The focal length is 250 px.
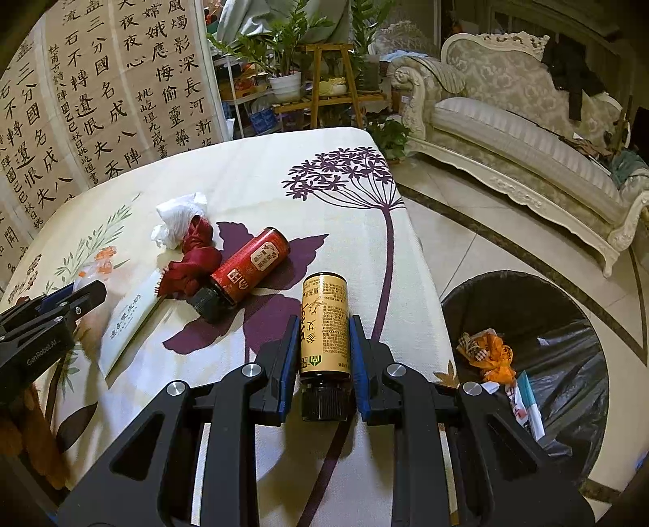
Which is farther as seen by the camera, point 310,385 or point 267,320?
point 267,320

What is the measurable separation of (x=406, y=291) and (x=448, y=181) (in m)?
1.456

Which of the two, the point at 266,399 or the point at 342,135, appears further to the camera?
the point at 342,135

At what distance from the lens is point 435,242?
102.9 cm

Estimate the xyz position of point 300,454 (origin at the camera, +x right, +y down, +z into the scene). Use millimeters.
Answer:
(-11, 89, 90)

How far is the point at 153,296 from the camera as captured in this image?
5.52 inches

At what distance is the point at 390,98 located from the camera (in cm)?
218.7

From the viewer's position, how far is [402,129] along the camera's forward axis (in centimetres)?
123.2

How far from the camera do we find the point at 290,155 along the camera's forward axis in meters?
0.279

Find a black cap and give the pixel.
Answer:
(324,401)

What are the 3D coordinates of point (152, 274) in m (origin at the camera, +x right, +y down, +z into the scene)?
(-0.135, 0.010, 0.162)

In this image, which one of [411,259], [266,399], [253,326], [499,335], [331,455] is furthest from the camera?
[499,335]

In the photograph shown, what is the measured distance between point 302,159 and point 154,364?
24.7 cm

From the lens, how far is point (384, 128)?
4.065 feet

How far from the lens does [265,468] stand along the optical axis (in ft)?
0.281

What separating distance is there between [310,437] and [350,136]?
32.8 centimetres

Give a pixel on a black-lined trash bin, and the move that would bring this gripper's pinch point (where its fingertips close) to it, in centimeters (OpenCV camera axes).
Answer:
(507, 280), offset (20.8, -1.5, 10.3)

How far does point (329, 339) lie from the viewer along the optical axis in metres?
0.103

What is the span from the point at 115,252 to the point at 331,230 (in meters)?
0.223
